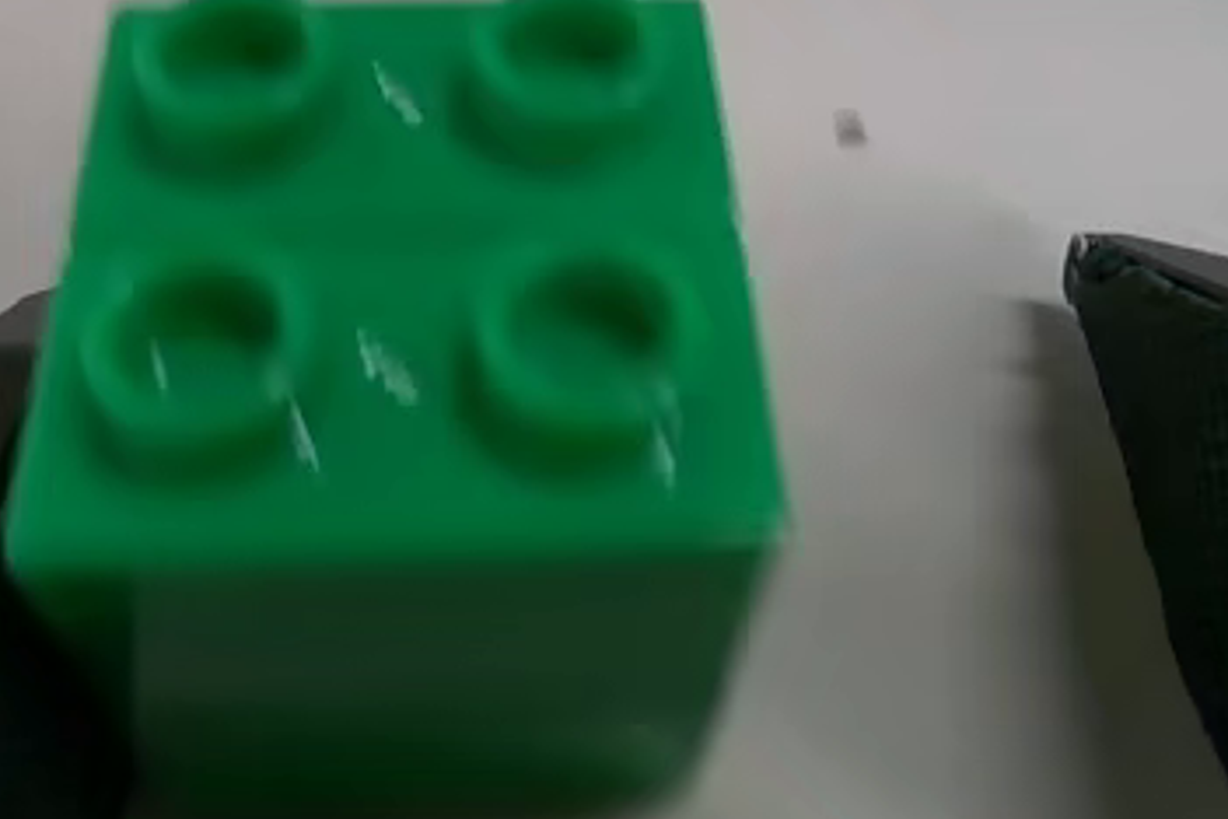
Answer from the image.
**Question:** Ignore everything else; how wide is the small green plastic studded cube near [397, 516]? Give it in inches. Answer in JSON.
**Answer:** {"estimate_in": 1.3}

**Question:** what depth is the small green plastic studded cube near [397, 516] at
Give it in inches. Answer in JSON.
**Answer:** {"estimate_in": 2.3}

